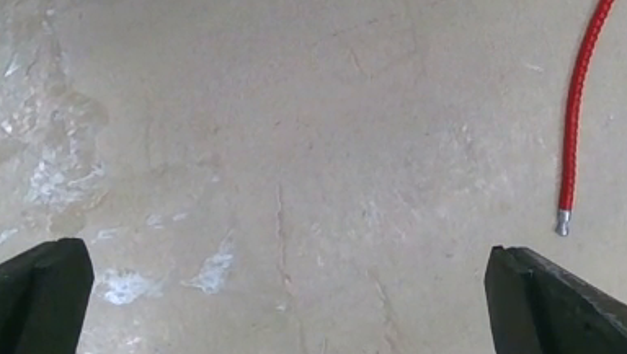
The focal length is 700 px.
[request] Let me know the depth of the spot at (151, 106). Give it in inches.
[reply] 10.9
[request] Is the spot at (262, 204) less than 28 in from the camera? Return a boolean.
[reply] true
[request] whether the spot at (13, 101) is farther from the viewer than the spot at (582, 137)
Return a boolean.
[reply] false
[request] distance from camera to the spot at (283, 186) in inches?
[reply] 11.7
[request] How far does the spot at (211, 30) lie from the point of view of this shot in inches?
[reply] 10.9
